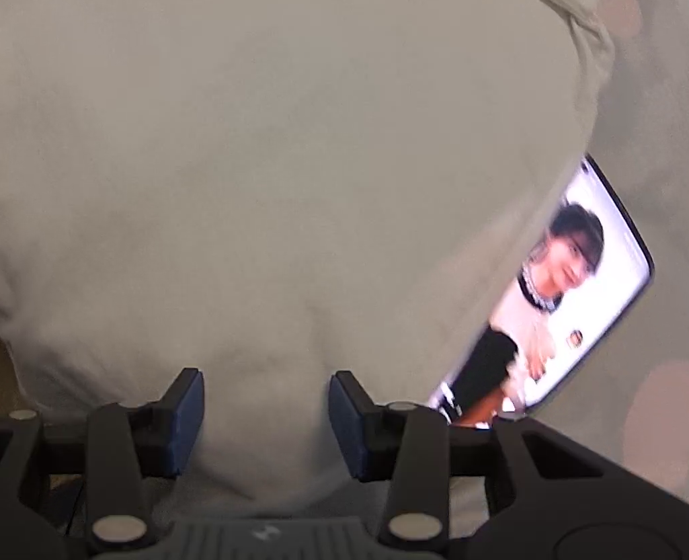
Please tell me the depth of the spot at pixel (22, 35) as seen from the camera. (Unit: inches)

6.8 inches

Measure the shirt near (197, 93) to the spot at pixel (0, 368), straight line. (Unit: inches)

29.6 inches

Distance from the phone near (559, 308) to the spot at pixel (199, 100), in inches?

6.9 inches

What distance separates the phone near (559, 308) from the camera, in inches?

8.0 inches

